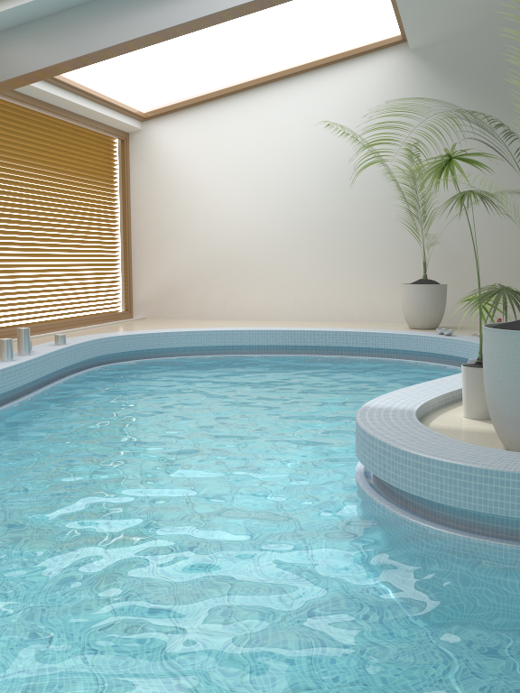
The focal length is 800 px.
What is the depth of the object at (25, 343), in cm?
749.1
